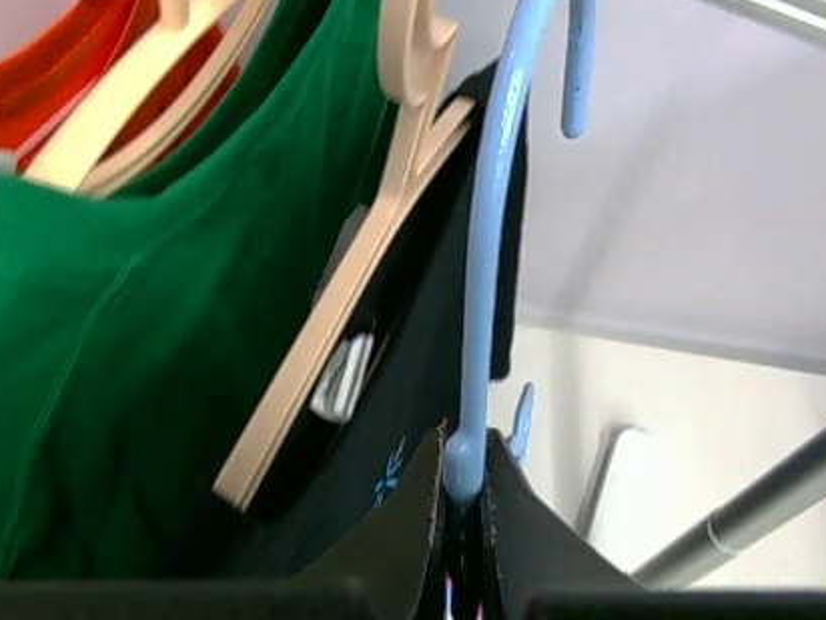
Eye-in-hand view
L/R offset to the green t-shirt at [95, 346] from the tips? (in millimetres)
100 millimeters left
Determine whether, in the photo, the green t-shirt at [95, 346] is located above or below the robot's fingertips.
above
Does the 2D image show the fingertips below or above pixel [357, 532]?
above
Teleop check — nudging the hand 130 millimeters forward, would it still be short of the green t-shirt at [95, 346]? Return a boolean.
false
